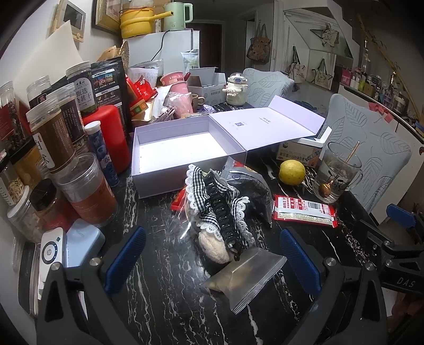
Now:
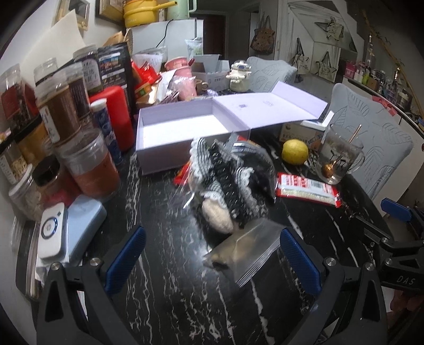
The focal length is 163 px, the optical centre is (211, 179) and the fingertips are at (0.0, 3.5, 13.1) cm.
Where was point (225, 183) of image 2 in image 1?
[221, 215]
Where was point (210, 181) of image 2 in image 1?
[206, 212]
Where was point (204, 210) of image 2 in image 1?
[201, 241]
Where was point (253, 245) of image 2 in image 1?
[249, 274]
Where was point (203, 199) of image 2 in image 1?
[199, 230]
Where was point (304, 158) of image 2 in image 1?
[301, 179]
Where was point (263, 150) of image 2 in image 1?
[259, 176]
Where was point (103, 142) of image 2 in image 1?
[99, 167]
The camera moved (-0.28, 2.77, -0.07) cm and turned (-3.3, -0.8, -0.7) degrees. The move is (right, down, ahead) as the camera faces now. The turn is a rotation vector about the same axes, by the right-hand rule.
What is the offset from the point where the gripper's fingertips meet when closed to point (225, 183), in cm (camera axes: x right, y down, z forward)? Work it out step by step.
Match in image 1: (221, 215)
Lens distortion: small
With the camera's turn undone = (221, 215) rotated by (3.3, 0.8, 0.7) degrees = (223, 205)
Parallax in y = 205 - 183 = 22 px
Pixels from centre = 205 - 179 = 26 px
Depth = (focal length × move down - pixels from centre × move ahead) / parallax = (163 × 2.77 - 26 × (-0.07)) / 22 = (451.51 - (-1.82)) / 22 = 453.33 / 22 = 20.6 cm
Right of the camera = (x - centre x) × depth / focal length = (225 - 211) × 20.6 / 163 = 1.8 cm
Down from the camera = (y - centre y) × depth / focal length = (183 - 179) × 20.6 / 163 = 0.5 cm
From the fingertips = (right, down, depth) - fingertips = (1.8, 0.5, 20.6) - (0.0, 3.5, 13.1) = (1.8, -3.0, 7.5) cm
Between the fingers? no
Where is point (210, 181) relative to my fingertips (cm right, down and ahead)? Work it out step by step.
Match in image 1: (206, 212)
Lens distortion: small
With the camera's turn undone = (206, 212) rotated by (3.3, 0.8, 0.7) degrees = (208, 202)
Parallax in y = 202 - 181 = 21 px
Pixels from centre = 202 - 179 = 23 px
Depth = (focal length × move down - pixels from centre × move ahead) / parallax = (163 × 2.77 - 23 × (-0.07)) / 21 = (451.51 - (-1.61)) / 21 = 453.12 / 21 = 21.6 cm
Right of the camera = (x - centre x) × depth / focal length = (210 - 211) × 21.6 / 163 = -0.1 cm
Down from the camera = (y - centre y) × depth / focal length = (181 - 179) × 21.6 / 163 = 0.3 cm
From the fingertips = (right, down, depth) - fingertips = (-0.1, 0.3, 21.6) - (0.0, 3.5, 13.1) = (-0.1, -3.2, 8.5) cm
Between the fingers? no
